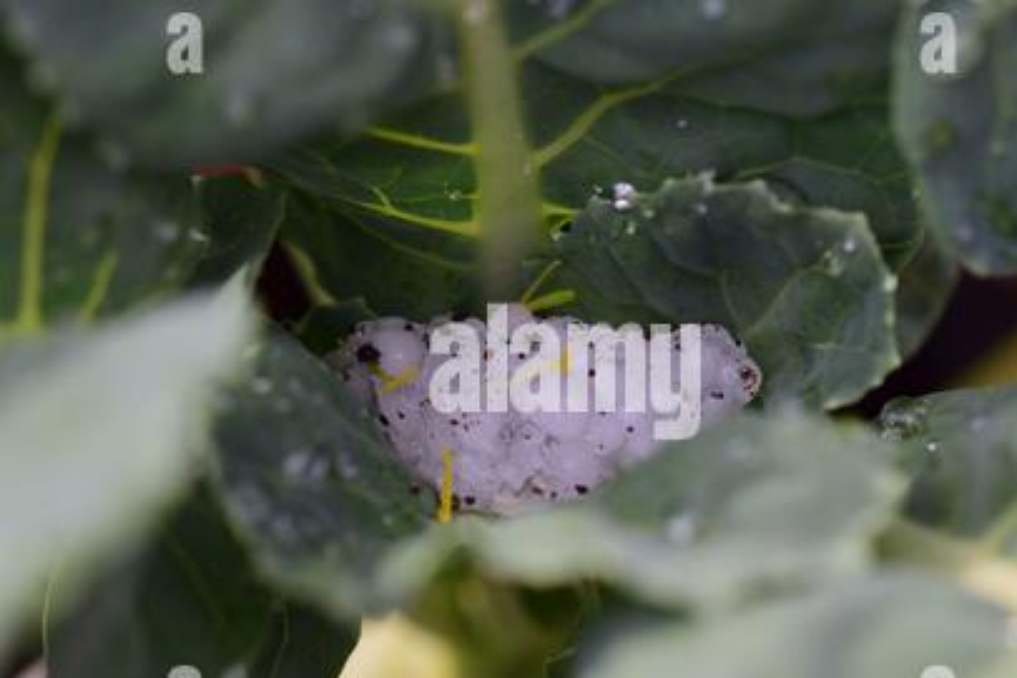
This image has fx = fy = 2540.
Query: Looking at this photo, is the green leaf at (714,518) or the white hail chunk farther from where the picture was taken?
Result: white hail chunk
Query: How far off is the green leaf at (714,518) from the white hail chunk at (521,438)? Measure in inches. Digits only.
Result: 4.4
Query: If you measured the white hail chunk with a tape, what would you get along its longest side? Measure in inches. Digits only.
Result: 3.2
